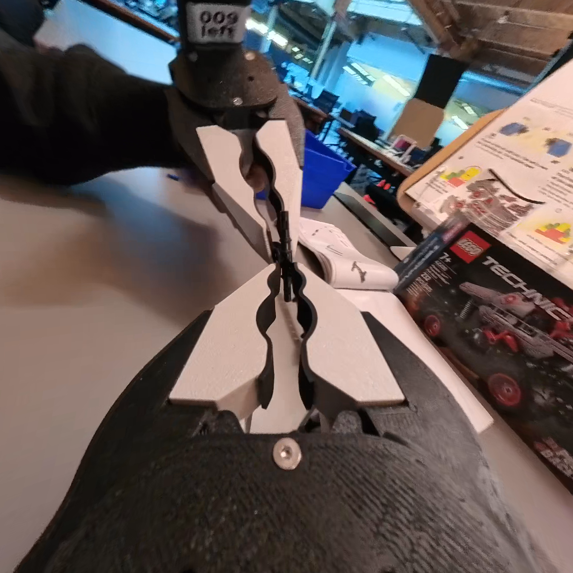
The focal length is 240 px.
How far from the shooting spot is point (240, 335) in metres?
0.083

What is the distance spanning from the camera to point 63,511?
0.147 feet

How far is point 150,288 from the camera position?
204 millimetres

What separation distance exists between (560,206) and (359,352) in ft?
1.551

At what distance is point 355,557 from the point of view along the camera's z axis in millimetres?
38

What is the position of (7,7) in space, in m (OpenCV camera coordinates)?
(-0.812, -0.815, 0.701)

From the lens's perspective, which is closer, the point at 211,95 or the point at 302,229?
the point at 211,95

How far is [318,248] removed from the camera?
364 millimetres

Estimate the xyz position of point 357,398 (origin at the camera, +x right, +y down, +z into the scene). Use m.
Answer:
(0.019, 0.030, 0.064)

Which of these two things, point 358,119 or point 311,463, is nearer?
point 311,463

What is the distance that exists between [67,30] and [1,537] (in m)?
1.040

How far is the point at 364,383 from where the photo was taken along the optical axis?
0.068 meters

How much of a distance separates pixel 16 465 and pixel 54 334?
0.230 ft

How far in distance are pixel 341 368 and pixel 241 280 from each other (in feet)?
0.654

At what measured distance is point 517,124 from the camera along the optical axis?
0.403m

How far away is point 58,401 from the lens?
5.09 inches

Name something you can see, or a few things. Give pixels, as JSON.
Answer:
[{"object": "pin", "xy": [286, 279]}]

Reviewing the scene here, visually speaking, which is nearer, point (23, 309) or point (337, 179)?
point (23, 309)
